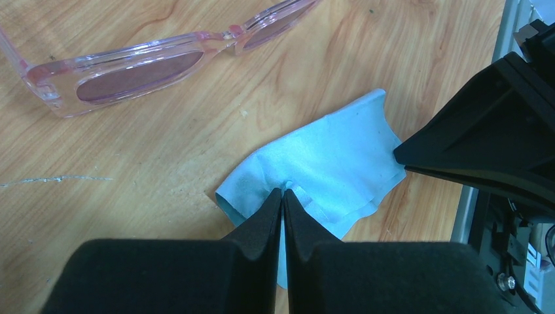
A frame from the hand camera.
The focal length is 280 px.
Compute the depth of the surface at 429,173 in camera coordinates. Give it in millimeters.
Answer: Roughly 187 millimeters.
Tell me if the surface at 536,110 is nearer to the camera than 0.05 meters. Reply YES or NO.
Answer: NO.
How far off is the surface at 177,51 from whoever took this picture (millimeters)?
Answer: It's roughly 103 millimeters from the lens.
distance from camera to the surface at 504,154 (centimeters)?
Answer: 14.0 centimeters, roughly.
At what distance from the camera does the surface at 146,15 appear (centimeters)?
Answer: Depth: 13.9 centimeters.
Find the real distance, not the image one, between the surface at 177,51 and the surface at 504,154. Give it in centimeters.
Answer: Somewhere around 15.9 centimeters.
